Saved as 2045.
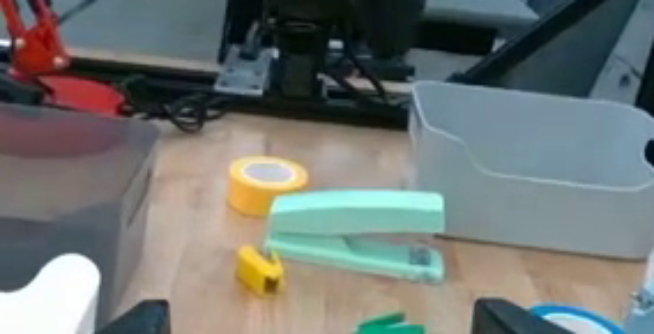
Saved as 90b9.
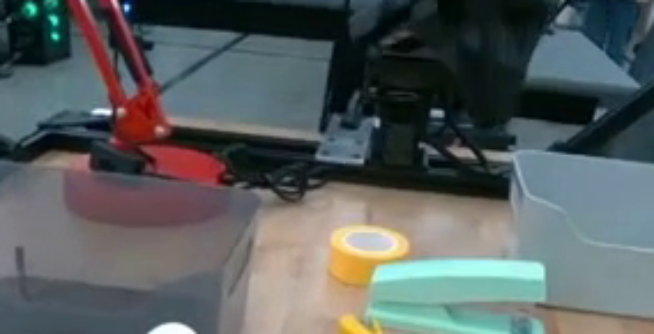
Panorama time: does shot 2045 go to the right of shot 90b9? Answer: yes
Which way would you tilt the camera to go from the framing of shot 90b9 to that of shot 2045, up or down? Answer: down
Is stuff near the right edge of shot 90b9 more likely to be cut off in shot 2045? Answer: no
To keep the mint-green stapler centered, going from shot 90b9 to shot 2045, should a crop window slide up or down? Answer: up
